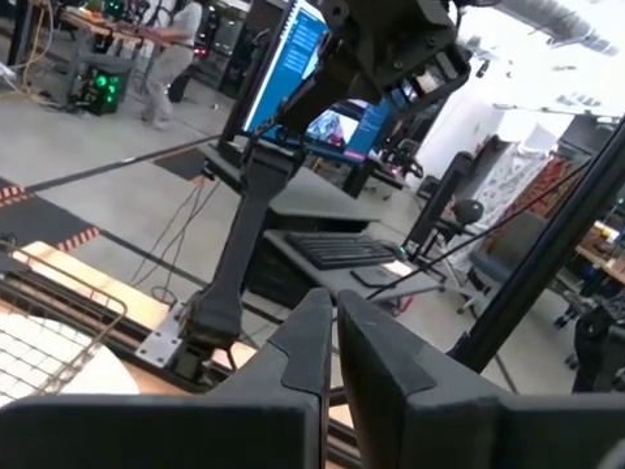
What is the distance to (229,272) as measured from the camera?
64.3cm

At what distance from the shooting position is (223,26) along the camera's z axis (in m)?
5.246

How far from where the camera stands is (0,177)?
251.0 centimetres

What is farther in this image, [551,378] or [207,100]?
[207,100]

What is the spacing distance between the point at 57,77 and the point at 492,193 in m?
5.285

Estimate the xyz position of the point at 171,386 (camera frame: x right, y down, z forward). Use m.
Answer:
(-0.223, 0.239, 0.649)

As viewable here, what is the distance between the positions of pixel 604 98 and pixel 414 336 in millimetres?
5032

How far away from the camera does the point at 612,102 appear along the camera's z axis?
12.970 ft

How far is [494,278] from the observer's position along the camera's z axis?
4312 mm

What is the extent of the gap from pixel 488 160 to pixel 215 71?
3.756 m

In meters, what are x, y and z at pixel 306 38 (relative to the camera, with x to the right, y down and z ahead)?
(-0.018, -0.567, 1.221)

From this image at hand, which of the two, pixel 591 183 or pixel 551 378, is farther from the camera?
pixel 551 378

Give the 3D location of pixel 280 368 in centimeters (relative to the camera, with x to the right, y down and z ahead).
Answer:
(-0.5, 2.1, 6.5)

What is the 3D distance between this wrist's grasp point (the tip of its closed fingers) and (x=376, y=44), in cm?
22.7

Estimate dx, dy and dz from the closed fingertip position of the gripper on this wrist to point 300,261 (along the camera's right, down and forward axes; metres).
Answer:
(-0.040, 0.053, 1.050)

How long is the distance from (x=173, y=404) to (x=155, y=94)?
5.458m

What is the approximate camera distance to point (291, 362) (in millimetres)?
67

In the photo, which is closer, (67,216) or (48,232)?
(48,232)

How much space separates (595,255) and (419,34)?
18.358 feet

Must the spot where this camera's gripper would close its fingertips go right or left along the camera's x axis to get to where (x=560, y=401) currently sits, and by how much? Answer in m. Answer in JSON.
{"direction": "right", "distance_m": 0.016}

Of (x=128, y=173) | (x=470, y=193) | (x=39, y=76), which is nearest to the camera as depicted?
(x=128, y=173)

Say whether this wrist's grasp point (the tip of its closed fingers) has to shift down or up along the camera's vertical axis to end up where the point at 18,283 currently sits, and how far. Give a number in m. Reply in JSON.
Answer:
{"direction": "down", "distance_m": 0.061}

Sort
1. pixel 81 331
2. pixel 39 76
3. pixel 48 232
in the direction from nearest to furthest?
pixel 81 331, pixel 48 232, pixel 39 76

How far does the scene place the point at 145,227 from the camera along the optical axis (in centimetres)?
281.3

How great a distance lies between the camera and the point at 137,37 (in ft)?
14.605

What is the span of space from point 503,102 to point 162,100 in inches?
153.78

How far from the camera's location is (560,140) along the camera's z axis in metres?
4.824
